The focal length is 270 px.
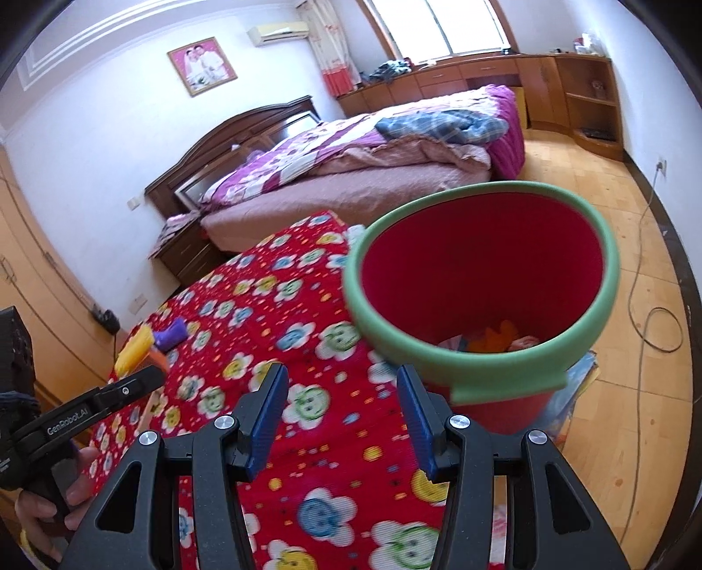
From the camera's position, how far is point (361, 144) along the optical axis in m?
0.834

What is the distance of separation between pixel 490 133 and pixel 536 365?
757 millimetres

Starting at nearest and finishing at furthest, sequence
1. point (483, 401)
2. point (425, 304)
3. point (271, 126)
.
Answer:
point (483, 401)
point (425, 304)
point (271, 126)

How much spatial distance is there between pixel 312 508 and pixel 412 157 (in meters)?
0.802

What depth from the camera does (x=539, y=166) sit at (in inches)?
50.98

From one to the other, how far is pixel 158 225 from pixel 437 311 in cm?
230.4

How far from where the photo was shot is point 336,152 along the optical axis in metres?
0.948

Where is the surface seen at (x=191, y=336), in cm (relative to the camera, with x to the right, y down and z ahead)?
(-22.7, 5.4, 35.3)

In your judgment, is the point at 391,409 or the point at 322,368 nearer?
the point at 391,409

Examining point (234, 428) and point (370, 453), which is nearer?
point (234, 428)

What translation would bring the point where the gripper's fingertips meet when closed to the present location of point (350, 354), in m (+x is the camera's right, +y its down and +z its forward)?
(0.003, 0.004, 0.072)

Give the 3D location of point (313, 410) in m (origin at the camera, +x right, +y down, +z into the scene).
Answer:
(-0.023, 0.080, 0.184)

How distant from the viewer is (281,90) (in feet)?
7.568

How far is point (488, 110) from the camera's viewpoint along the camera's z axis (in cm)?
84.3

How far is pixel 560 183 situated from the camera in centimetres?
109.6

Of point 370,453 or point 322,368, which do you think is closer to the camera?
point 370,453

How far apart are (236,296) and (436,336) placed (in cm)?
29.7

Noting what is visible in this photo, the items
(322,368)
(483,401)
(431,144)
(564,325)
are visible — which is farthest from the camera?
(431,144)

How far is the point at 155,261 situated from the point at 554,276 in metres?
2.435

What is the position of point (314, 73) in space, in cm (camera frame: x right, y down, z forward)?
(-38.5, -288.8, 253.3)

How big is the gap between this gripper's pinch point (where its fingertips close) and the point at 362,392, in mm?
55

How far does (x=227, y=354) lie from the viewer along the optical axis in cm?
27.7

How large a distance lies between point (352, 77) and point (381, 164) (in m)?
3.024

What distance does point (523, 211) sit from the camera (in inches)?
9.66

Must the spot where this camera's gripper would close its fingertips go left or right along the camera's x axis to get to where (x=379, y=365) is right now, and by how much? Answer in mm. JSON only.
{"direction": "right", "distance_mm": 23}

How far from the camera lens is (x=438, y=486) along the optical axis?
112 millimetres

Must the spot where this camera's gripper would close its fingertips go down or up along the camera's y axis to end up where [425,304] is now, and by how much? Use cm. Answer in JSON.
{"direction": "up", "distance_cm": 3.1}
